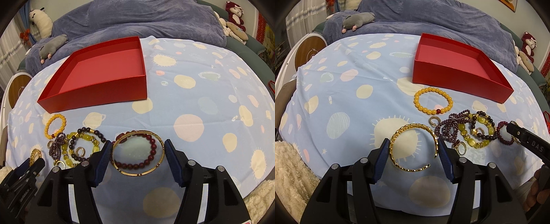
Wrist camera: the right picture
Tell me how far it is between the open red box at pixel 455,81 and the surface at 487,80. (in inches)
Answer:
2.6 in
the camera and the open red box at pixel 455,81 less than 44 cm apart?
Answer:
Yes
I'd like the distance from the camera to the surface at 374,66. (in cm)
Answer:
22.5 cm
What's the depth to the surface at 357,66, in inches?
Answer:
8.8 in
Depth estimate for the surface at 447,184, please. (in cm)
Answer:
10.4 cm
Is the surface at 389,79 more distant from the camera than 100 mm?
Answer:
Yes
